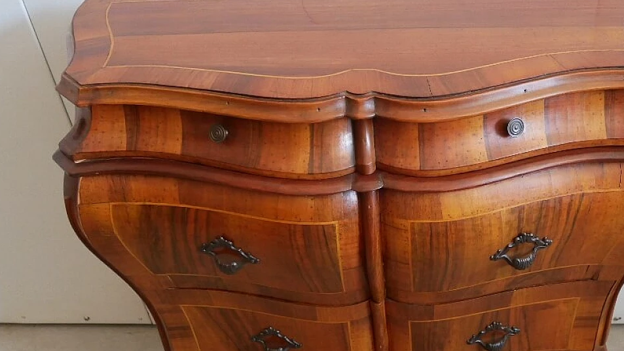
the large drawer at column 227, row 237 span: 1.4 ft
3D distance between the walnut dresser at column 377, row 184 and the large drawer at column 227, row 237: 0.8 ft
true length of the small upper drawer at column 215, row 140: 1.4 ft
